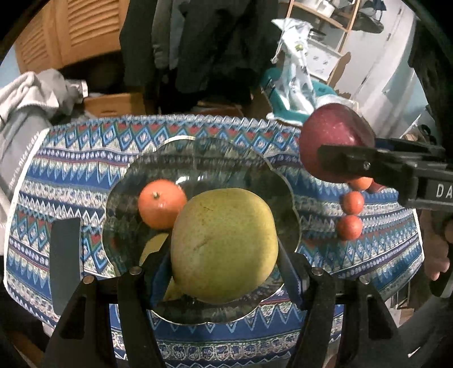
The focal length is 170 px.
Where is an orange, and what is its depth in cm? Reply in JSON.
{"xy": [161, 204], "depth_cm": 19.4}
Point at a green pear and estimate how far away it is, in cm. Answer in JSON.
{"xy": [223, 243], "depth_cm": 8.2}
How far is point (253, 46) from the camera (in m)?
0.386
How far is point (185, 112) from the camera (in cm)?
69.8
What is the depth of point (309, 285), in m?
0.066
